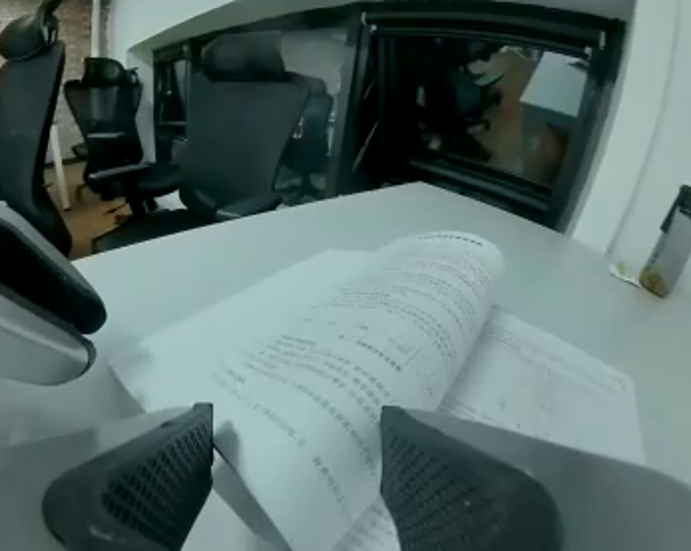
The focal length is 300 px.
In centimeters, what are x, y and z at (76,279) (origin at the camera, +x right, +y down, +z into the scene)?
(-14.8, 0.4, 12.8)

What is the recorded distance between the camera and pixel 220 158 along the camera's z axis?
100.4 cm

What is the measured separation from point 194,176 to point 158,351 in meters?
1.09

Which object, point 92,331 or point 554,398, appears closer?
point 92,331

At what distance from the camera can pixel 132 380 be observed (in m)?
0.15

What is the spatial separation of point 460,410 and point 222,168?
1.10 m

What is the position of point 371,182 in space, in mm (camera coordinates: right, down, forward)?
(137, -468, 1484)

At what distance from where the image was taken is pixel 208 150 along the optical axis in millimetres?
1009

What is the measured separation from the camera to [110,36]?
2.08 m

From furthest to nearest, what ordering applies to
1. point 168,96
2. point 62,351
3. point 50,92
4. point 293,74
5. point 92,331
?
point 168,96
point 293,74
point 50,92
point 92,331
point 62,351

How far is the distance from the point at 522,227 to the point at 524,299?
332mm

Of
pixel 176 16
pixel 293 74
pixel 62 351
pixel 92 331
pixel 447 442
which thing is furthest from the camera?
pixel 176 16

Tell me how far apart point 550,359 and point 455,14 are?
3.567ft

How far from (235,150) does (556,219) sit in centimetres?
108.4

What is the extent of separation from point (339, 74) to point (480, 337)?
4.477 feet

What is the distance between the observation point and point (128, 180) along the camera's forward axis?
858 millimetres

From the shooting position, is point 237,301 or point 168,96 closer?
point 237,301

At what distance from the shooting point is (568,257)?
498 mm

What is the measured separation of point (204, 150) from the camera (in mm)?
1015

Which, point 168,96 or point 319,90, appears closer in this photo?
point 319,90

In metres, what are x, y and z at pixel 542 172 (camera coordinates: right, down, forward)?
(0.964, -0.483, 1.319)

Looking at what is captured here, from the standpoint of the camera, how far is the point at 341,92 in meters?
1.16

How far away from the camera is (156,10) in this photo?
1.41 m
